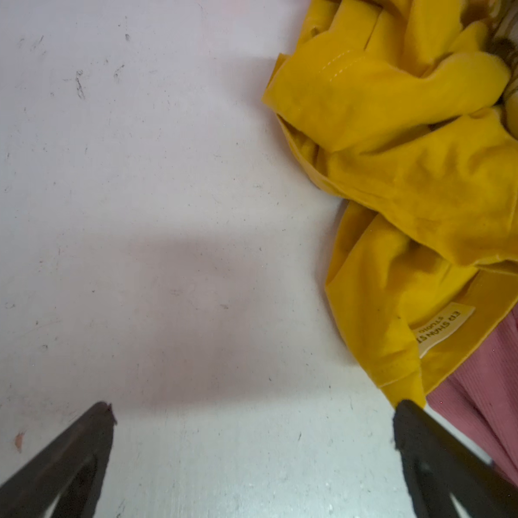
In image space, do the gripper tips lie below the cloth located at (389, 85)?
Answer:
yes
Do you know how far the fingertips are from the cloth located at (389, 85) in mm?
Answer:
142 mm
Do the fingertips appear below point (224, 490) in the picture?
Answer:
no
